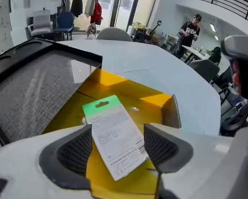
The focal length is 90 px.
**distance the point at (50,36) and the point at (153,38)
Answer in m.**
3.70 m.

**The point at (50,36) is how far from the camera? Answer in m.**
1.51 m.

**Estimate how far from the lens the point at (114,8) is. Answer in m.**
2.19 m.

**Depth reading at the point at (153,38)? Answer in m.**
2.97 m.

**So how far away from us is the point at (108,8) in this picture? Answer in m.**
2.11 m.

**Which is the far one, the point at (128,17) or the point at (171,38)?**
The point at (171,38).

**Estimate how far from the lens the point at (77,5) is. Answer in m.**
1.41 m.

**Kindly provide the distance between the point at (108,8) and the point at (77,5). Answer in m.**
1.25 m.

